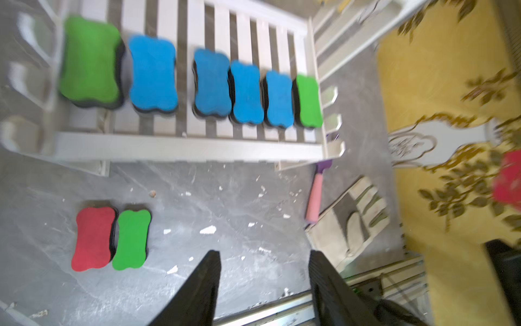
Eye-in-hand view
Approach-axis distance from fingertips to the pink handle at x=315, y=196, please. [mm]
roughly 256 millimeters
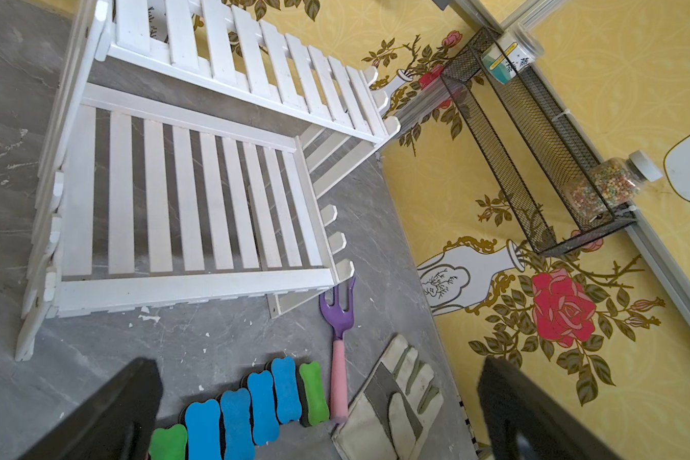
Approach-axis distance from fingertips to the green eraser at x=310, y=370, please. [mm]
roughly 256 millimeters
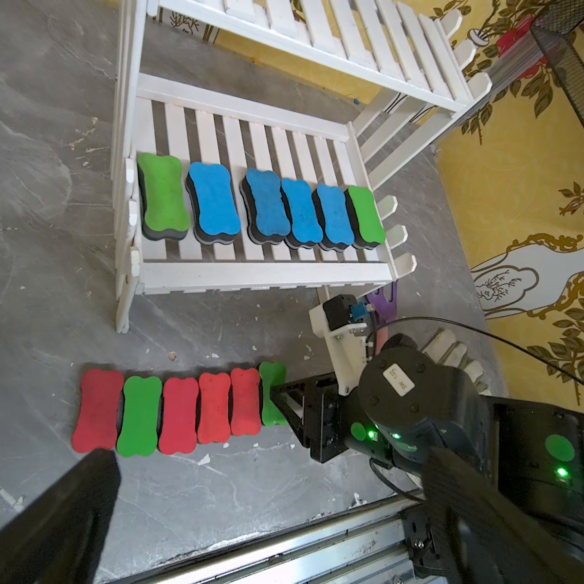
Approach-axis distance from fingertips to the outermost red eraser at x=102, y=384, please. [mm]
roughly 187 millimeters
